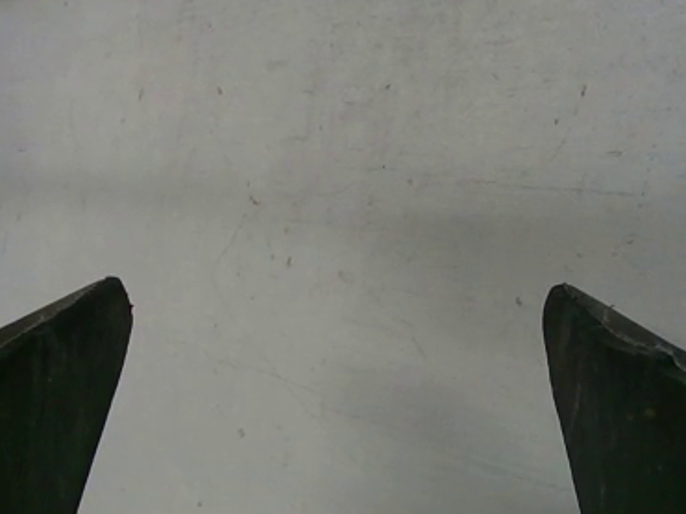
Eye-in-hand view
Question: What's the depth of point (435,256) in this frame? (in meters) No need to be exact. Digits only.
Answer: 0.22

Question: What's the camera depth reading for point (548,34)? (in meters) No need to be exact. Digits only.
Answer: 0.20

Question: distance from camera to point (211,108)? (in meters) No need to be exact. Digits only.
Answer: 0.31

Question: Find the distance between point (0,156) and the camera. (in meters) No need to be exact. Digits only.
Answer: 0.48

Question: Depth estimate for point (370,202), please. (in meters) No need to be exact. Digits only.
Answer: 0.24

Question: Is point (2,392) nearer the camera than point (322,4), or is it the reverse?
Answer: point (2,392)

